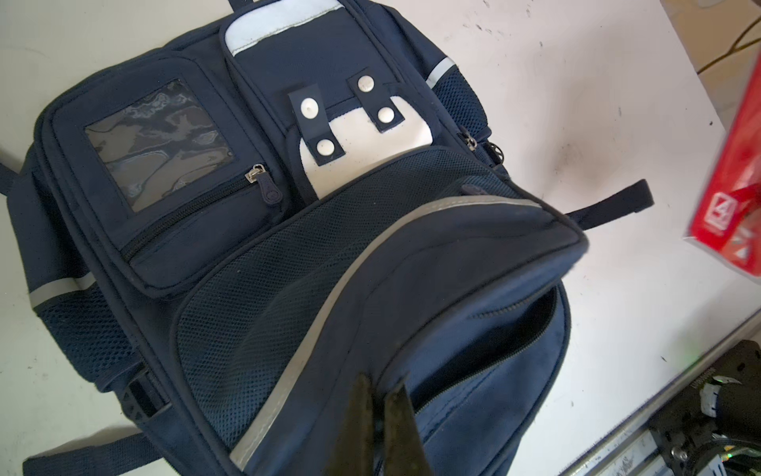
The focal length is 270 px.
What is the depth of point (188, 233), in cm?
18.4
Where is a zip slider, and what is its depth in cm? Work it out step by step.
Position in the image: (257, 174)
Endpoints: (252, 168), (279, 203)
Apparent size = √((279 − 252)² + (203 − 168)²) = 44 px
Physical size ≈ 3.4 cm
Distance from the camera = focal length × physical size ÷ apparent size = 270 × 3.4 ÷ 44 = 20.9 cm
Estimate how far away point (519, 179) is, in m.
0.326
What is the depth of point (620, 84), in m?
0.374
